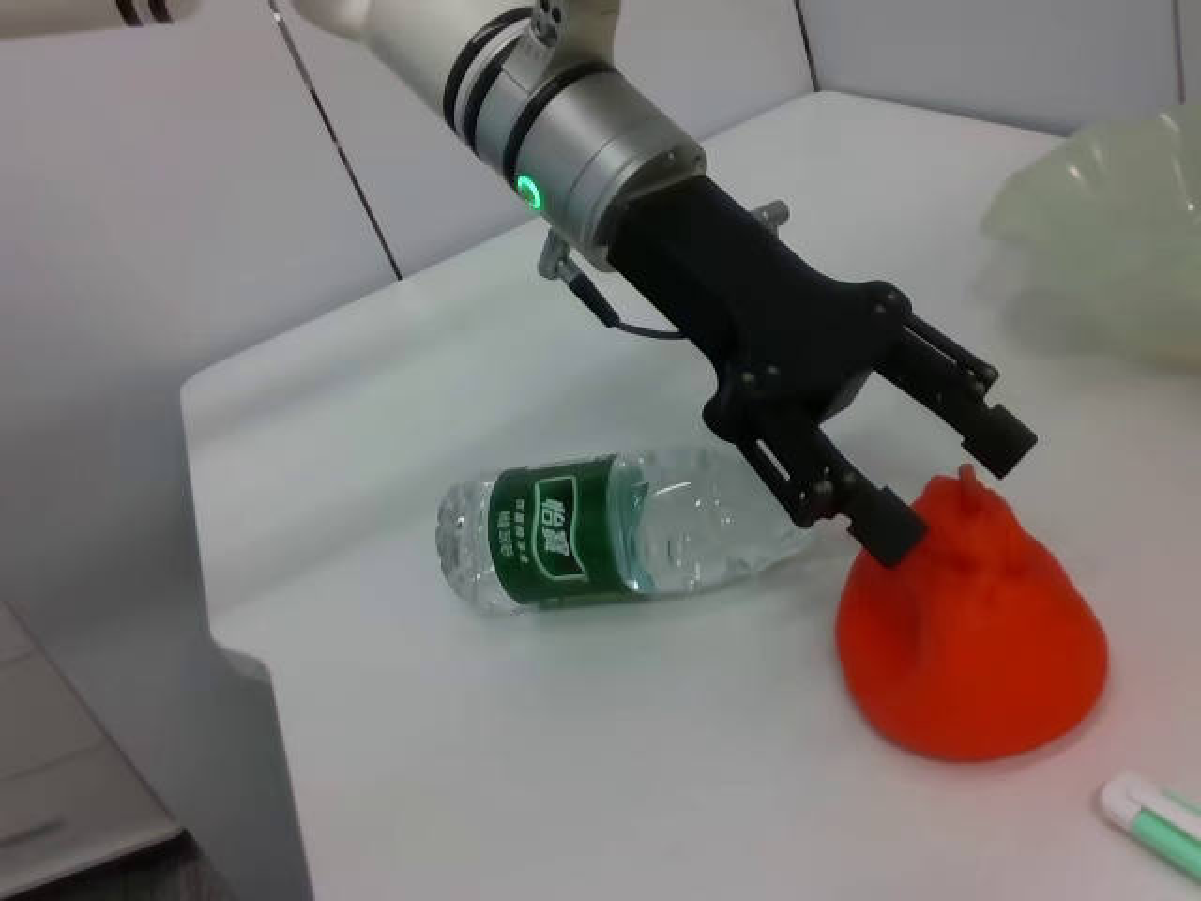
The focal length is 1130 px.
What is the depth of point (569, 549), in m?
0.447
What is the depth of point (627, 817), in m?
0.384
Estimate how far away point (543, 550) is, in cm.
45.1
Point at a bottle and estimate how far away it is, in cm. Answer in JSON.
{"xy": [678, 520], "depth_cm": 44.4}
